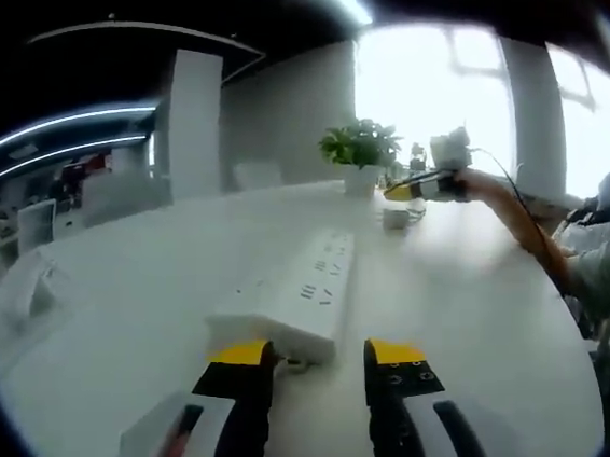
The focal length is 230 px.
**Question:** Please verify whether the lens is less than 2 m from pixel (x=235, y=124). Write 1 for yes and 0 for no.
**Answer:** 0

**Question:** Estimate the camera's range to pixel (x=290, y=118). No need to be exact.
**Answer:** 2.6 m

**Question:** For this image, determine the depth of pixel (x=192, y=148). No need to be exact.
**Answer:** 2.3 m

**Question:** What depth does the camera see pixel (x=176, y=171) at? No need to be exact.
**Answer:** 2.2 m

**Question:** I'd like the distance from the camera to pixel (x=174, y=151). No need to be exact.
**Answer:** 2.1 m

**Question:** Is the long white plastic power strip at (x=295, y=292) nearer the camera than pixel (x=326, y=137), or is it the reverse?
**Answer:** the long white plastic power strip at (x=295, y=292)

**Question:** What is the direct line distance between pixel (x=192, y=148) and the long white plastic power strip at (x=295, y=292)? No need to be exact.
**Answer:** 2.7 m

